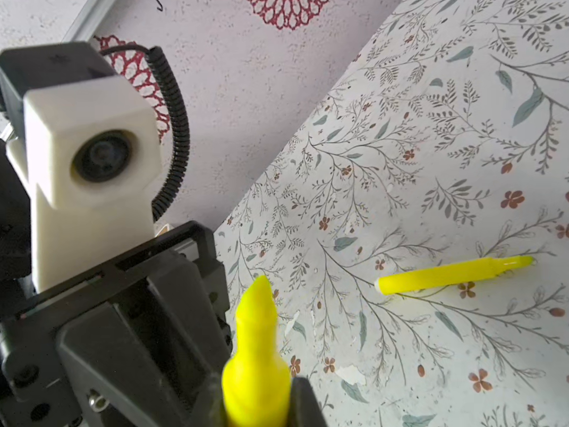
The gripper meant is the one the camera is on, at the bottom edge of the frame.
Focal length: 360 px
left-right and up-down from the gripper axis to the floral table cover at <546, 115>	24.8 cm to the right, then 0.9 cm up.
left or right from the jaws to the bright yellow marker pen at <482, 268>	Right.
TCP approach distance the bright yellow marker pen at <482, 268>	16.2 cm.
